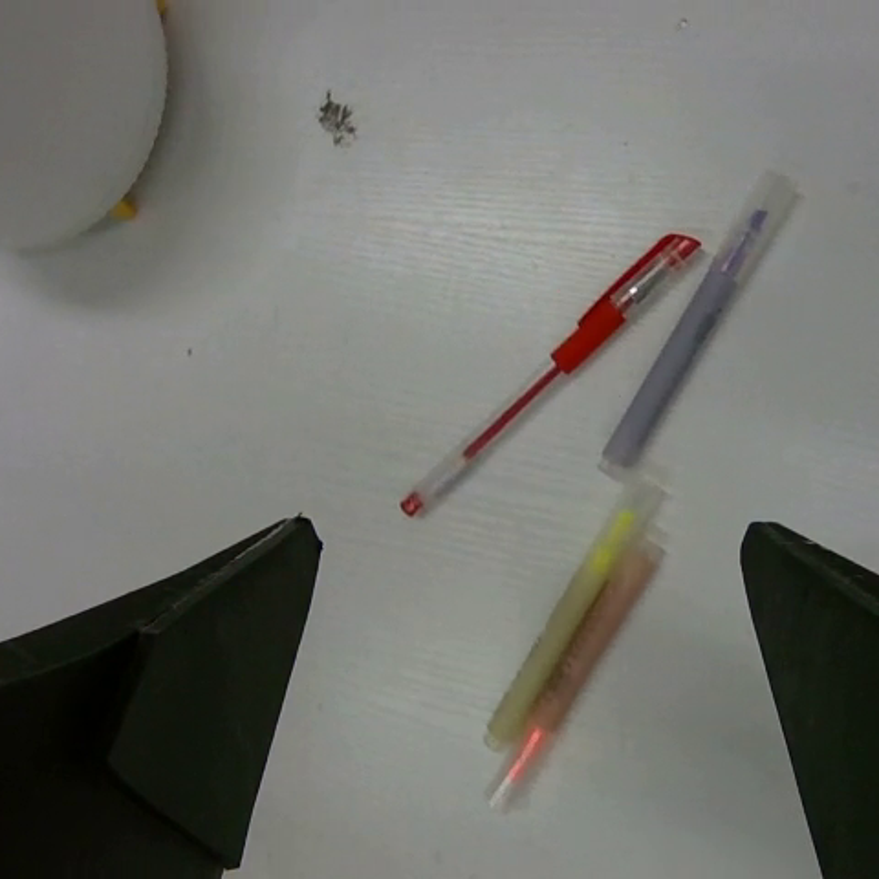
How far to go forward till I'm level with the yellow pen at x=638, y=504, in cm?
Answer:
7.2 cm
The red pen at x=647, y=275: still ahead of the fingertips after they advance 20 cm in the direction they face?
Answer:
No
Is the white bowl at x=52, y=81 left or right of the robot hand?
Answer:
Left
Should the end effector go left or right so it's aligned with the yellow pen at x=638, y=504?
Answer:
Right
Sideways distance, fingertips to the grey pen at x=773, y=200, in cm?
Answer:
8.5 cm to the right
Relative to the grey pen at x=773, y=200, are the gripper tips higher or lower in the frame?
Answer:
Lower
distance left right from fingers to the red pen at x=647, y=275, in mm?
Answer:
43 mm to the right
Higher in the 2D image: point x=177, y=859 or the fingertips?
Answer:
The fingertips
